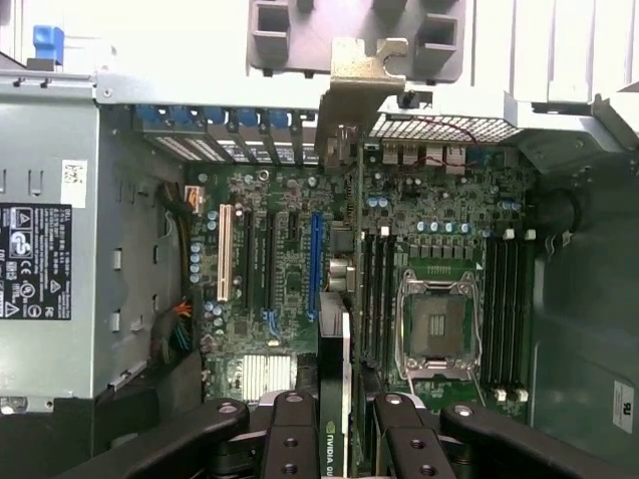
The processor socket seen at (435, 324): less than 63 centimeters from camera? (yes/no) yes
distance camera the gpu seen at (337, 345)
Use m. It's roughly 0.134 meters from the lens.
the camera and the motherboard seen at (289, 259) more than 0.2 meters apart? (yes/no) yes
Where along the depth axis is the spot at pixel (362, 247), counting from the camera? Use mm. The depth is 365 millimeters.
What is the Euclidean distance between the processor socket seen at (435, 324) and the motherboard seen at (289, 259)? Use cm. Around 14.9 centimeters, point to point.
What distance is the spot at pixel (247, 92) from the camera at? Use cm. Roughly 21.3 centimeters.
